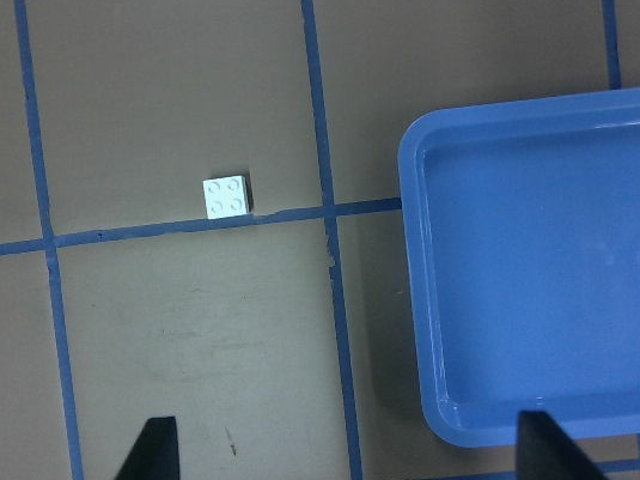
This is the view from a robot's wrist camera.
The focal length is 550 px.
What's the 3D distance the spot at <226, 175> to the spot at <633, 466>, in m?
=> 0.417 metres
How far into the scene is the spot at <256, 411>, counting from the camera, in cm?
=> 47.6 centimetres
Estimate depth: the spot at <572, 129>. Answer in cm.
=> 45.5 centimetres
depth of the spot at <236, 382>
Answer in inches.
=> 18.7 inches
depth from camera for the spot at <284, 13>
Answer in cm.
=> 45.5 centimetres
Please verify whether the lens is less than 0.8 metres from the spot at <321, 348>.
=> yes
